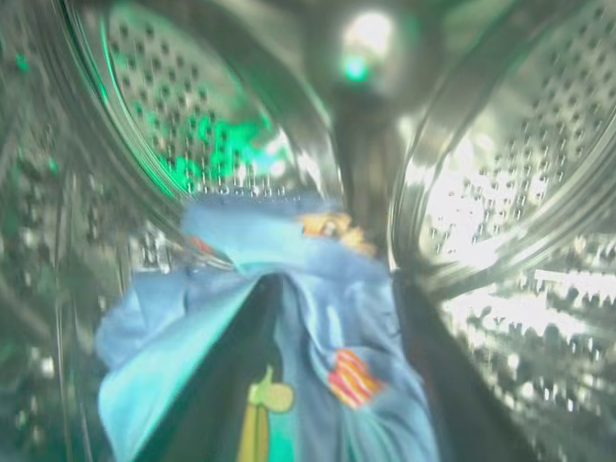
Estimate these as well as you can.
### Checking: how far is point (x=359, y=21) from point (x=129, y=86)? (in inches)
8.1 inches

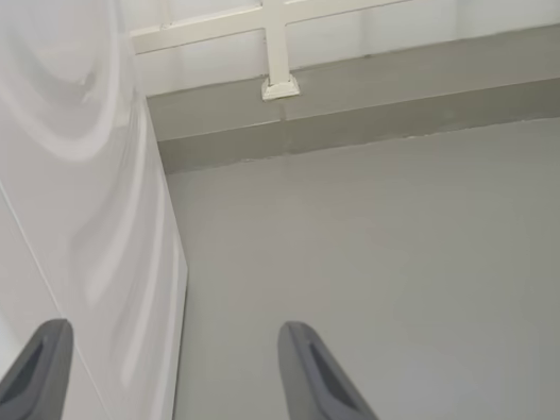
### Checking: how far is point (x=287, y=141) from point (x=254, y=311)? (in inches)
16.6 inches

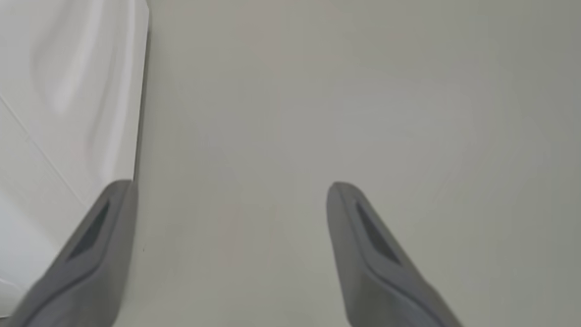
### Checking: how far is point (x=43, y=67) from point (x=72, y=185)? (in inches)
3.5 inches

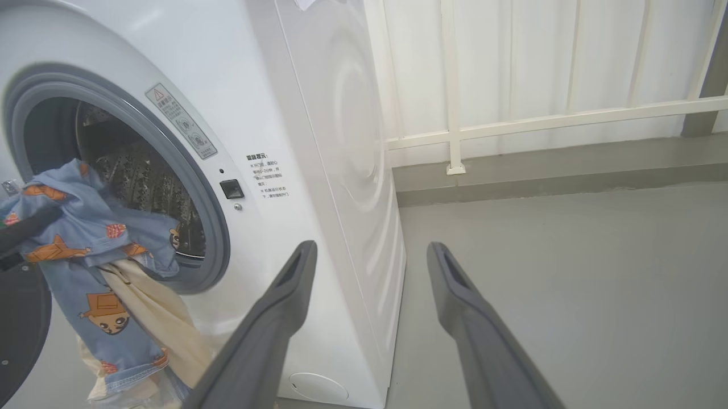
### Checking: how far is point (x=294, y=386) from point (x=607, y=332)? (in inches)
24.2 inches

